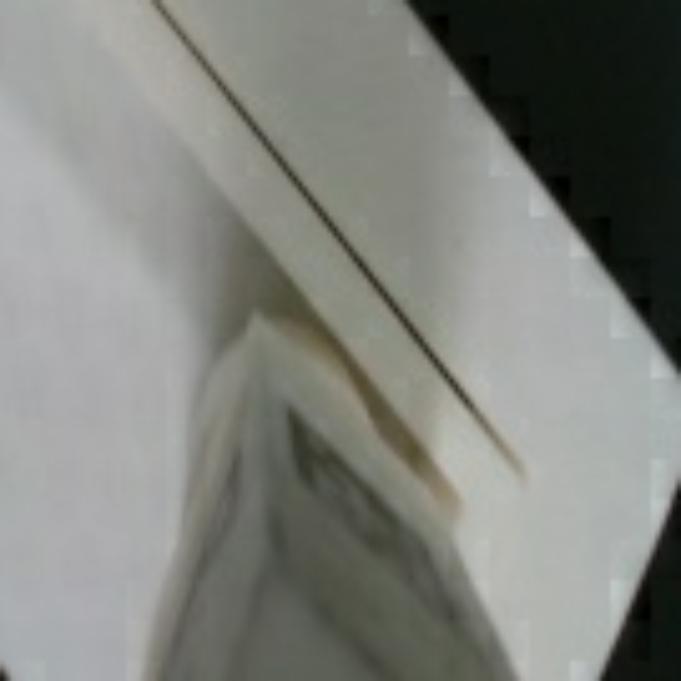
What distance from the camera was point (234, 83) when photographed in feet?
0.36

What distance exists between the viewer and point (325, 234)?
11.5 cm

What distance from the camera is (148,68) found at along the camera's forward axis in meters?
0.11

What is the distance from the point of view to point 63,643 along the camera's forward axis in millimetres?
141

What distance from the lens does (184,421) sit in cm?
14.1

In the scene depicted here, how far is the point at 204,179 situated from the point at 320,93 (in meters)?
0.03

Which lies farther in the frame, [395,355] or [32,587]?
[32,587]

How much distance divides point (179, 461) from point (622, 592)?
0.07 meters

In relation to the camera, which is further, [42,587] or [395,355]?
[42,587]

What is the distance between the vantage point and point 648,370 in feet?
0.40

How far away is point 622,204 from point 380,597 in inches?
3.99

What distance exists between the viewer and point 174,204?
137 mm

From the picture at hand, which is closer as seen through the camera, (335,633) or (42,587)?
(335,633)

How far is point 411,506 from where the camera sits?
103 millimetres

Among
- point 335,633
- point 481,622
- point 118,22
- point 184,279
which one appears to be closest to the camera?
point 335,633

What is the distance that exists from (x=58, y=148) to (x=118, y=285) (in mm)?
16

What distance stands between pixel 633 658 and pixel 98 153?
113 millimetres

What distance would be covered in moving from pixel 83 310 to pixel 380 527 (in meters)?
0.07

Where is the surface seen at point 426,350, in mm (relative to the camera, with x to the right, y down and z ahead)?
(13, 1, 119)

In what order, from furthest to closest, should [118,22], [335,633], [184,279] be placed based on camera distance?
[184,279] → [118,22] → [335,633]

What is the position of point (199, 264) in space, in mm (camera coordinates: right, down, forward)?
(-25, -7, 139)

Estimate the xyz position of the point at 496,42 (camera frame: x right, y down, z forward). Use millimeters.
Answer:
(28, -30, 144)

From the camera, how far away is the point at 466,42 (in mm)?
143
